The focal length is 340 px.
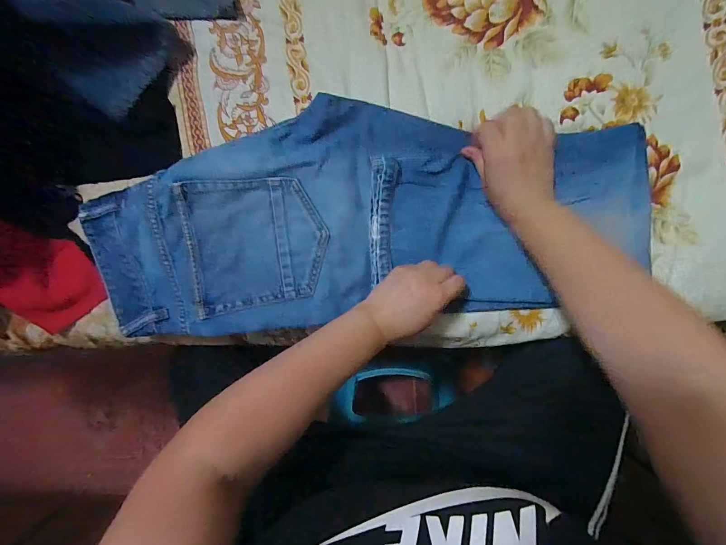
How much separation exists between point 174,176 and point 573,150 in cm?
46.0

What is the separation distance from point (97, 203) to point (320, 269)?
28.1cm

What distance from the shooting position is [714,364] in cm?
23.0

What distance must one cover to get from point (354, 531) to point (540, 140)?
0.37 metres

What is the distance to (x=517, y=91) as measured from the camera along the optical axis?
39.4cm

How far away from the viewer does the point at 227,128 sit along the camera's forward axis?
42.3 centimetres

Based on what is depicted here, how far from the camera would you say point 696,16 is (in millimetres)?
367

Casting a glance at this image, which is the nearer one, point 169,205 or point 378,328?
point 378,328

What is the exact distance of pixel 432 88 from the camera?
1.341ft

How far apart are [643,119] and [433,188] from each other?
234mm

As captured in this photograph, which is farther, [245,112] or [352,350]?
[245,112]

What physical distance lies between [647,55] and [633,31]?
3.0 cm

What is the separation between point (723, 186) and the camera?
1.177 feet

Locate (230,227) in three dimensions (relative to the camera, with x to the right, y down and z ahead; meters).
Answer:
(-0.159, -0.054, 0.410)

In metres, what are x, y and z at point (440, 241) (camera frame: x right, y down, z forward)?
(0.092, -0.037, 0.408)

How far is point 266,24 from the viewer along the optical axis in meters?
0.42

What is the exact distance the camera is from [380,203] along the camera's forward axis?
39.4 cm

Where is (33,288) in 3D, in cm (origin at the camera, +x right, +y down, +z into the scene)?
(-40.6, 1.9, 42.2)

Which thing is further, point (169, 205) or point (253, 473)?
point (169, 205)

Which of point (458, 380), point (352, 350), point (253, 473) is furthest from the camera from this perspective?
point (458, 380)

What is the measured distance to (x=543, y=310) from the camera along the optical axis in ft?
1.28

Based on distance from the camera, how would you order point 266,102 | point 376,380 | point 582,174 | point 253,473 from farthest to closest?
1. point 376,380
2. point 266,102
3. point 582,174
4. point 253,473
